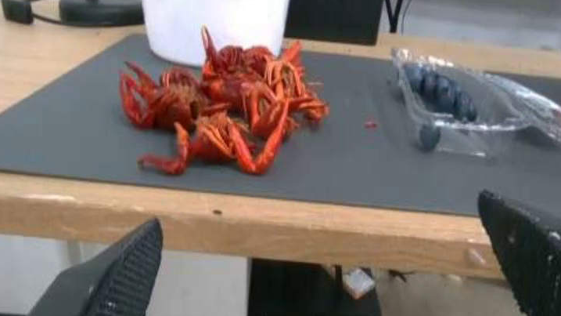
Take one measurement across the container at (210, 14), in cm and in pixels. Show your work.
Actual span ≈ 18.5 cm
Opposite edges: (144, 14), (285, 14)
Span in pixels = 285 - 144 = 141 px
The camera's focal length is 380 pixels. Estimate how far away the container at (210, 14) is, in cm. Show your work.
Distance = focal length * actual span / span in pixels = 380 * 18.5 / 141 = 49.9 cm
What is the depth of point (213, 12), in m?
0.456
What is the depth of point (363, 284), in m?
1.287
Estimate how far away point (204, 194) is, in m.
0.262
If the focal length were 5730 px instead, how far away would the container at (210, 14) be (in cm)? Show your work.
Distance = focal length * actual span / span in pixels = 5730 * 18.5 / 141 = 751.8 cm
